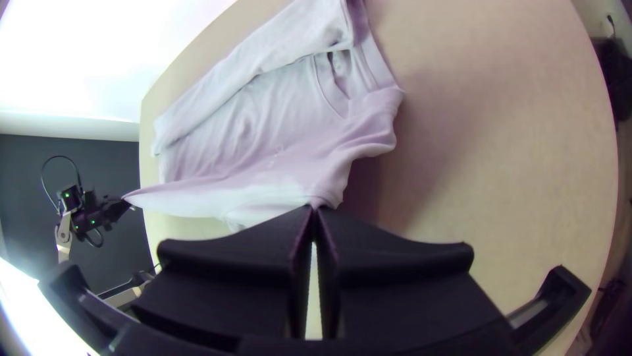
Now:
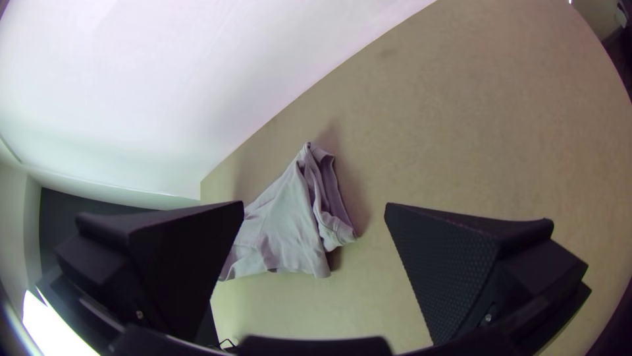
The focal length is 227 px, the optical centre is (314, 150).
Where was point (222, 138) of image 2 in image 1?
[162, 47]
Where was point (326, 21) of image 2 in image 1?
out of view
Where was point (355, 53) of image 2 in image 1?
out of view
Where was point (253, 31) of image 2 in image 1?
out of view
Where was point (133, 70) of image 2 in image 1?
out of view
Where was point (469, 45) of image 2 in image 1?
out of view
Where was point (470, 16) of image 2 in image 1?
out of view
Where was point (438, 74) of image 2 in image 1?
out of view
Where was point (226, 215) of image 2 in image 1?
on the gripper
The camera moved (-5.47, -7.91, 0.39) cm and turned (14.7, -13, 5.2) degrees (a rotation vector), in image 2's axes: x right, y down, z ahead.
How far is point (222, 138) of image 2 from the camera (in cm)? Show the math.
Match in image 1: (162, 47)
Lens distortion: too large to triangulate
Estimated depth: about 62.0 cm
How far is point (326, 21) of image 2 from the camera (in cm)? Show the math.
Match in image 1: out of view, so can't triangulate
Estimated depth: about 32.7 cm
